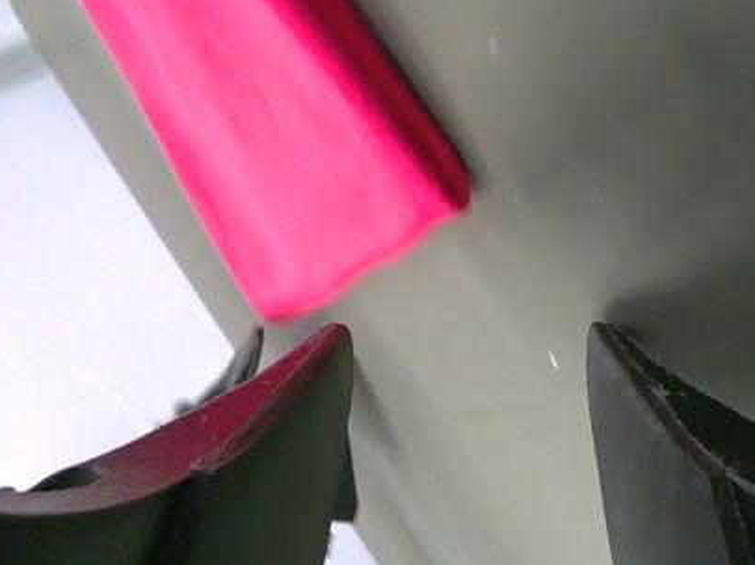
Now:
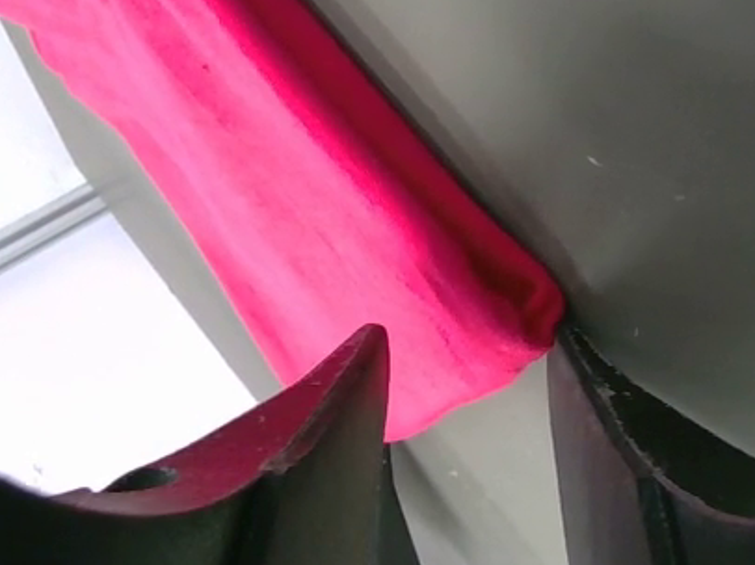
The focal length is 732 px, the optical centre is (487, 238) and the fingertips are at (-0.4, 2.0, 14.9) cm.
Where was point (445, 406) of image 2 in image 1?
[358, 263]
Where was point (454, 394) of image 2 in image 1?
[368, 250]
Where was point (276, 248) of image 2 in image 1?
[217, 104]
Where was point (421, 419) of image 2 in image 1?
[333, 280]
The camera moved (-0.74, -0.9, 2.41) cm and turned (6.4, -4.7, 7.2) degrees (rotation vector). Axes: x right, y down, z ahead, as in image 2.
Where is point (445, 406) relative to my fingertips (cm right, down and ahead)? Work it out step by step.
In image 1: (358, 263)
Lens distortion: small
Without the rotation = (358, 263) rotated by (-6.4, 4.7, -7.2) degrees = (427, 357)
Parallax in y = 357 − 406 = -49 px
Pixels from centre = 357 − 238 = 119 px
Depth = (focal length × move down − pixels from centre × move ahead) ÷ parallax = (732 × (-0.9) − 119 × 2.41) ÷ (-49) = (-658.8 − 286.79) ÷ (-49) = -945.59 ÷ (-49) = 19.3 cm
Right of the camera = (x − centre x) × depth ÷ focal length = (445 − 487) × 19.3 ÷ 732 = -1.1 cm
Down from the camera = (y − centre y) × depth ÷ focal length = (406 − 238) × 19.3 ÷ 732 = 4.4 cm
From the fingertips = (right, down, depth) − fingertips = (-1.1, 4.4, 19.3) − (-0.4, 2.0, 14.9) = (-0.7, 2.4, 4.4) cm
Between the fingers? no
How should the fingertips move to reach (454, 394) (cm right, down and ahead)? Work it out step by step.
In image 1: (368, 250)
Lens distortion: small
Without the rotation = (368, 250) rotated by (-6.4, 4.7, -7.2) degrees = (436, 343)
Parallax in y = 343 − 394 = -51 px
Pixels from centre = 343 − 238 = 105 px
Depth = (focal length × move down − pixels from centre × move ahead) ÷ parallax = (732 × (-0.9) − 105 × 2.41) ÷ (-51) = (-658.8 − 253.05) ÷ (-51) = -911.85 ÷ (-51) = 17.9 cm
Right of the camera = (x − centre x) × depth ÷ focal length = (454 − 487) × 17.9 ÷ 732 = -0.8 cm
Down from the camera = (y − centre y) × depth ÷ focal length = (394 − 238) × 17.9 ÷ 732 = 3.8 cm
From the fingertips = (right, down, depth) − fingertips = (-0.8, 3.8, 17.9) − (-0.4, 2.0, 14.9) = (-0.4, 1.8, 3.0) cm
Between the fingers? no
